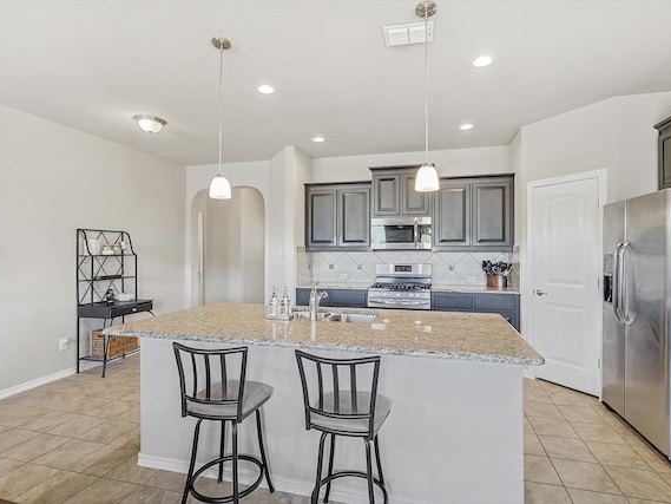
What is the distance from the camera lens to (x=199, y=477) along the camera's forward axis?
226 cm

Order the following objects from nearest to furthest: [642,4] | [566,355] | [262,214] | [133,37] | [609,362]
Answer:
[642,4]
[133,37]
[609,362]
[566,355]
[262,214]

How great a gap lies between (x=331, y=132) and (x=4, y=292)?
345 cm

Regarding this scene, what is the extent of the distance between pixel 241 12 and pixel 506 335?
2.26 m

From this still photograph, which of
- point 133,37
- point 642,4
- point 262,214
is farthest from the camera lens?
point 262,214

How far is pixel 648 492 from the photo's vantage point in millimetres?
2037

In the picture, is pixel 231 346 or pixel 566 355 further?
pixel 566 355

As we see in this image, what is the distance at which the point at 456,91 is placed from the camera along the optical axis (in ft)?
10.2

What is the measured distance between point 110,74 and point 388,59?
2047mm

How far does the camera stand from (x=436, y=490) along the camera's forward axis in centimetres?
187

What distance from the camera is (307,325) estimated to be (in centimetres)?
224

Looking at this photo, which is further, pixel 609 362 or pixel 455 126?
pixel 455 126

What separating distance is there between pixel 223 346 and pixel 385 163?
11.9ft

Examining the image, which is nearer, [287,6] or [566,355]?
[287,6]

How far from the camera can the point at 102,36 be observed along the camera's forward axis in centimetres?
235

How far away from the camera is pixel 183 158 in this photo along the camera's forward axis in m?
5.32

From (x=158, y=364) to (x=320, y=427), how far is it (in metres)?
1.20

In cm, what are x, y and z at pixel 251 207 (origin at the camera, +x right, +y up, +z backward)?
(-162, 87, -739)

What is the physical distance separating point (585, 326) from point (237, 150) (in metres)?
4.35

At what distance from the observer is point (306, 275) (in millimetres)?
5133

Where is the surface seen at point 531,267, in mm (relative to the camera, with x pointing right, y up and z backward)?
(2011, -157, -3804)

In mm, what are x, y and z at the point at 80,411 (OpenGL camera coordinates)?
(-2098, -1313, -3184)

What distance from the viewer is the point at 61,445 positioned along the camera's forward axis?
2.64m
